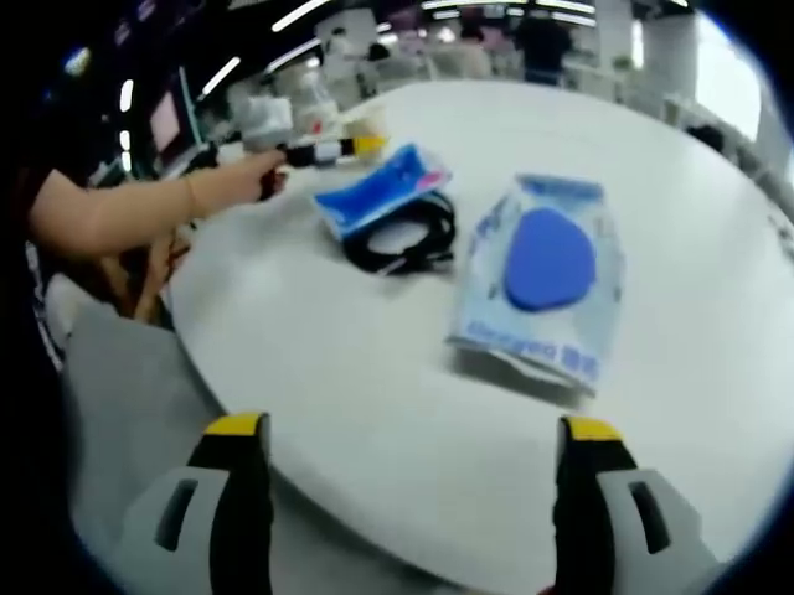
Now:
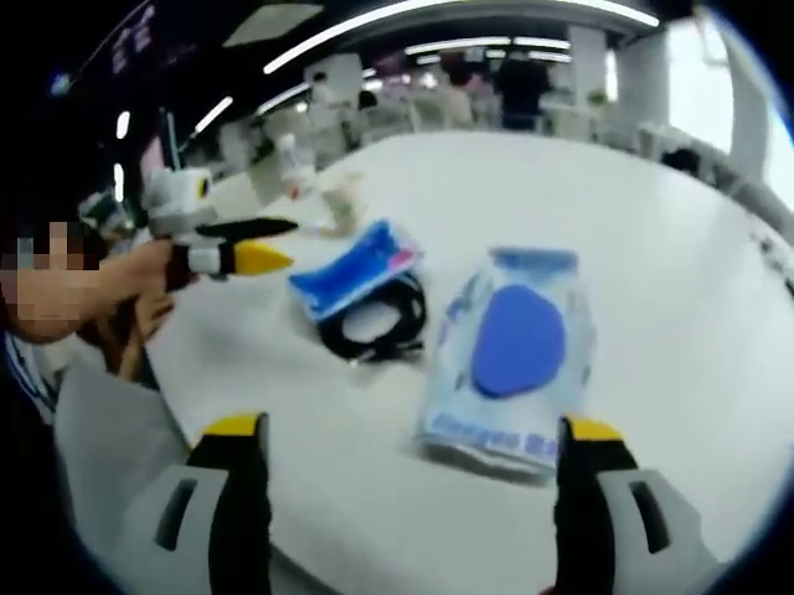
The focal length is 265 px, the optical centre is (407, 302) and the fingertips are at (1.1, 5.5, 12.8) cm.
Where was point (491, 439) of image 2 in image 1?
[527, 347]
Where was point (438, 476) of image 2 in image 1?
[470, 389]
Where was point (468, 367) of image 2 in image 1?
[500, 280]
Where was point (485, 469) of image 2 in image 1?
[519, 380]
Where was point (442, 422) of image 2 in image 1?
[476, 328]
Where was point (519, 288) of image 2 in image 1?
[547, 211]
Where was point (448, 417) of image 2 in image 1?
[482, 324]
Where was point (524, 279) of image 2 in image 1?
[551, 204]
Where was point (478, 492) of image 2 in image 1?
[511, 409]
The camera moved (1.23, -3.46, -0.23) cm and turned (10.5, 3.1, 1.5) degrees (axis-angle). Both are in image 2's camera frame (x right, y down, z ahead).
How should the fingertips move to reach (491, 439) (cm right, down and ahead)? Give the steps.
Same point in image 1: (527, 347)
Lens distortion: too large to triangulate
Depth by eye ≈ 14.2 cm
Right of the camera ≈ 5.2 cm
Down from the camera ≈ 8.5 cm
Offset = (right, down, depth) − fingertips = (5.2, 8.5, 14.2) − (1.1, 5.5, 12.8) = (4.1, 3.0, 1.4) cm
Between the fingers? no
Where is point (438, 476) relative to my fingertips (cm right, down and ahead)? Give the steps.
Same point in image 1: (470, 389)
Lens distortion: too large to triangulate
Depth by eye ≈ 14.8 cm
Right of the camera ≈ 2.1 cm
Down from the camera ≈ 11.7 cm
Offset = (right, down, depth) − fingertips = (2.1, 11.7, 14.8) − (1.1, 5.5, 12.8) = (1.0, 6.2, 2.0) cm
Between the fingers? no
